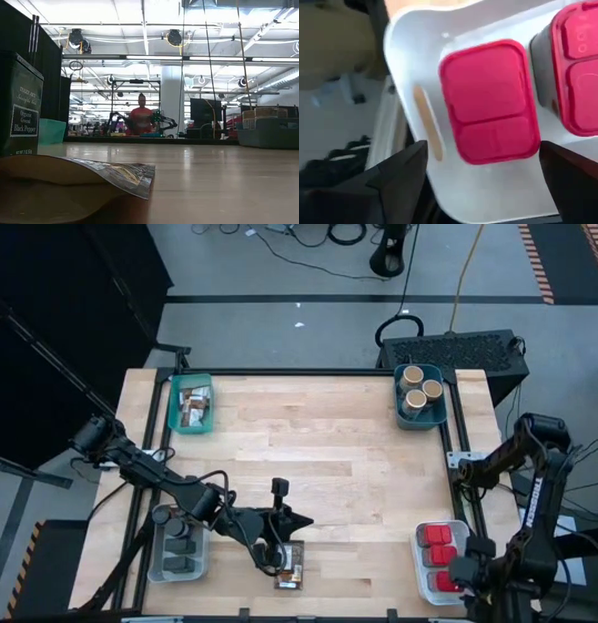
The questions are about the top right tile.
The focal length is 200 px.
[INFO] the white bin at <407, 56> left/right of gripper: Left
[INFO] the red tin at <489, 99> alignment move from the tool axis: 2 mm to the right and 25 mm up
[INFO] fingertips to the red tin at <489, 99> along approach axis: 8 mm
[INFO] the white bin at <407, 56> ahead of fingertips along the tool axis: 38 mm
